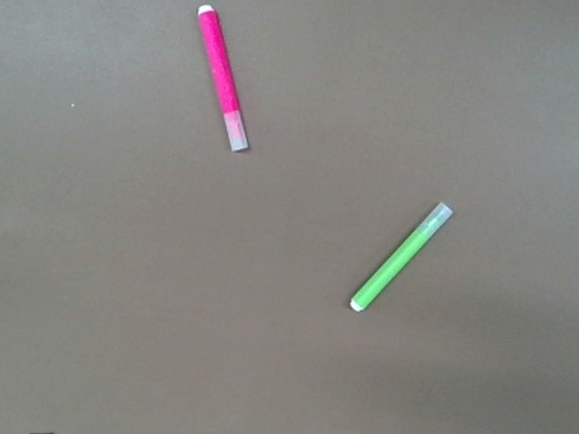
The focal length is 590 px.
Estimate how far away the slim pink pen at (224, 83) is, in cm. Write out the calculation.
Physical size ≈ 13.4 cm
Opposite edges: (204, 4), (241, 150)
Apparent size = sqrt((241 - 204)^2 + (150 - 4)^2) = 151 px
Depth = focal length * physical size / apparent size = 590 * 13.4 / 151 = 52.4 cm
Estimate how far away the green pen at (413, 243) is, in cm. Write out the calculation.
Physical size ≈ 13.2 cm
Opposite edges: (354, 308), (448, 205)
Apparent size = sqrt((448 - 354)^2 + (308 - 205)^2) = 139 px
Depth = focal length * physical size / apparent size = 590 * 13.2 / 139 = 56.0 cm
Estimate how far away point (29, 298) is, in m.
0.60
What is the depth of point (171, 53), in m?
0.54
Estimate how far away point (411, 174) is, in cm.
55.3
